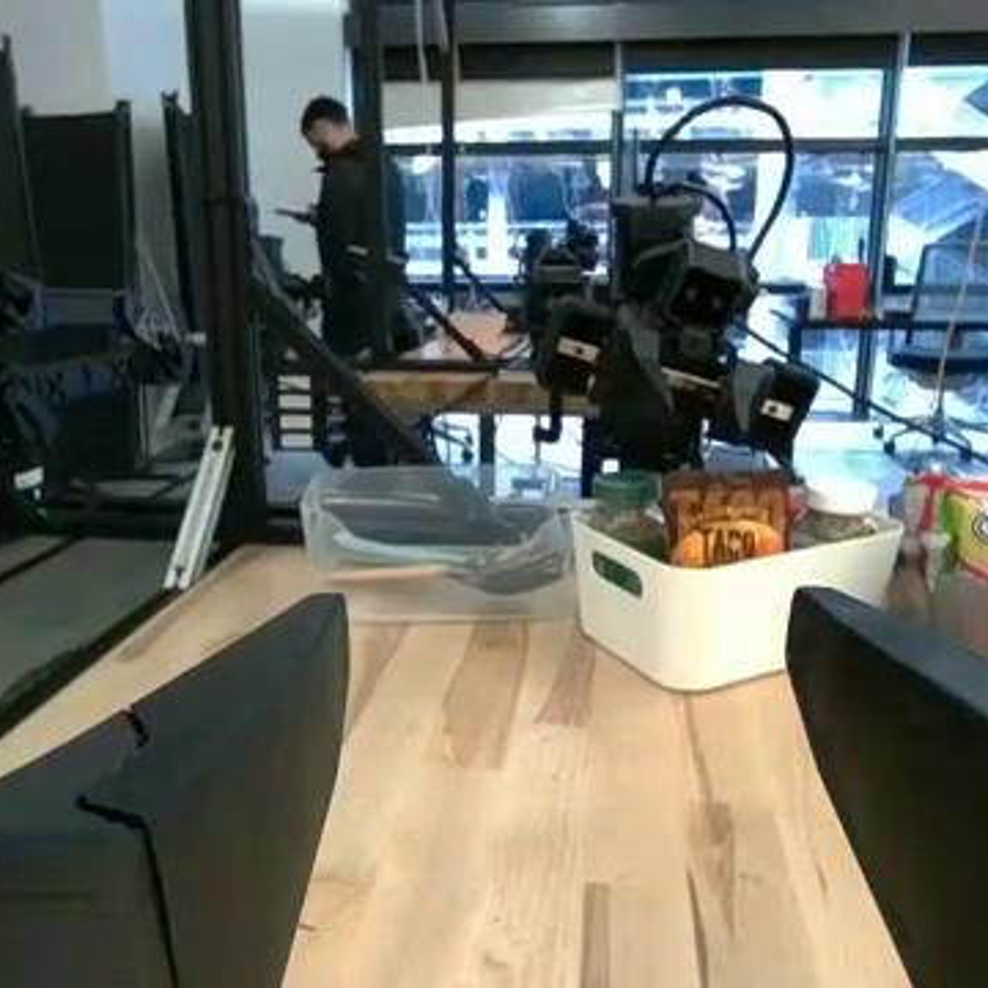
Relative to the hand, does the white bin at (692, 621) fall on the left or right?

Right.

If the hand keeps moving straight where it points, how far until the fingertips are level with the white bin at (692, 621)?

0.367 metres.

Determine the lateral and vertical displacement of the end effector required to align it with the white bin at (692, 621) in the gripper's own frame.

Right 0.100 metres, then down 0.201 metres.

